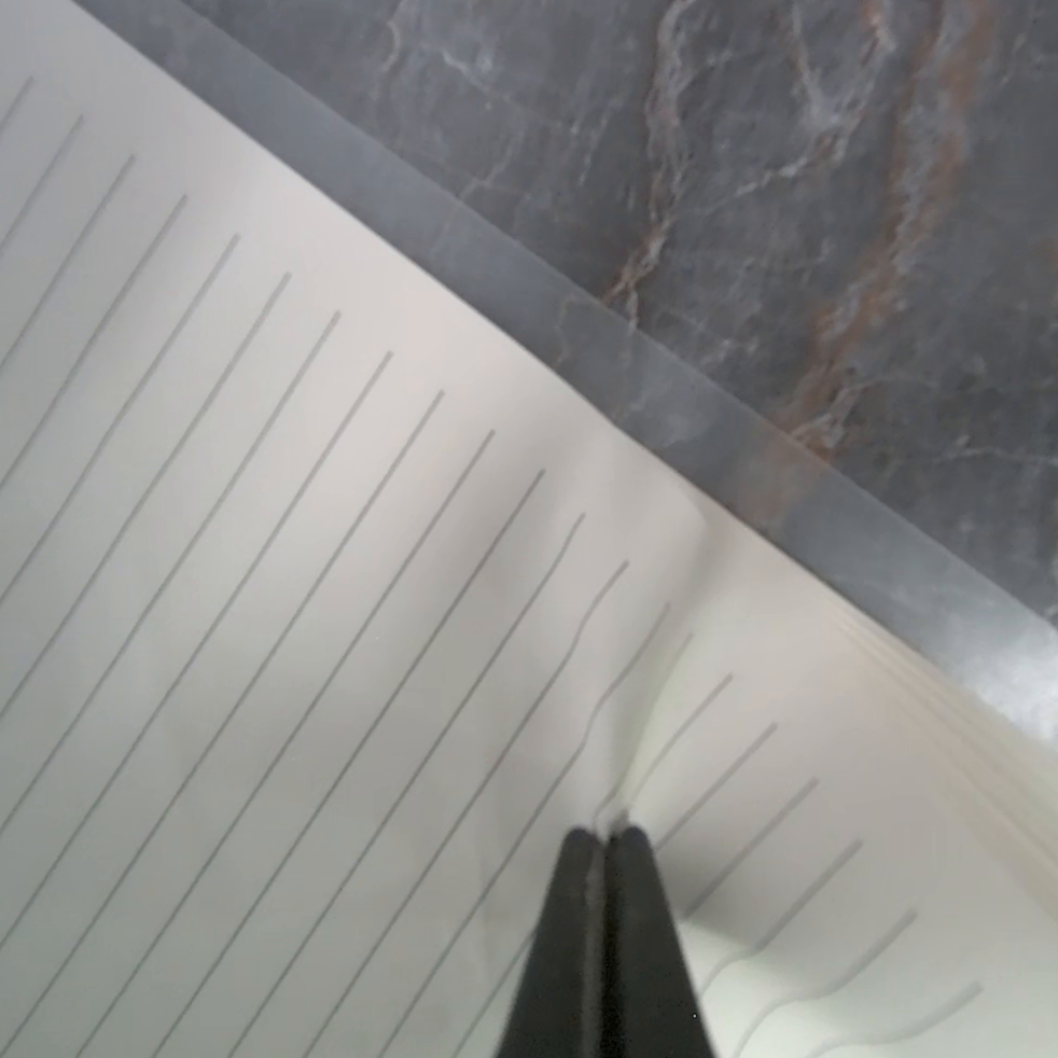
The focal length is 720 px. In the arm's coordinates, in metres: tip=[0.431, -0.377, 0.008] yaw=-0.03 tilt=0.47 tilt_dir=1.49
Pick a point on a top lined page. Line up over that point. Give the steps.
Top lined page: at (142, 520)
Where the gripper would land: (607, 836)
Offset right in the picture ≈ -0.063 m
Offset up in the picture ≈ 0.040 m
Picture right, in the arm's axes = (cos(yaw), sin(yaw)) = (cos(-0.03), sin(-0.03)) = (1.000, -0.030)
Picture up, in the arm's axes = (-sin(yaw), cos(yaw)) = (0.030, 1.000)
Move = offset right × picture right + offset up × picture up = -0.063 × (1.000, -0.030) + 0.040 × (0.030, 1.000) = (-0.062, 0.042) m
New position = tip + move = (0.431, -0.377) + (-0.062, 0.042) = (0.369, -0.335) m
Distance to move = √((-0.062)² + 0.042²) = 0.075 m
Already lined up (within 0.02 m)? 0.075 ≥ 0.02, so no
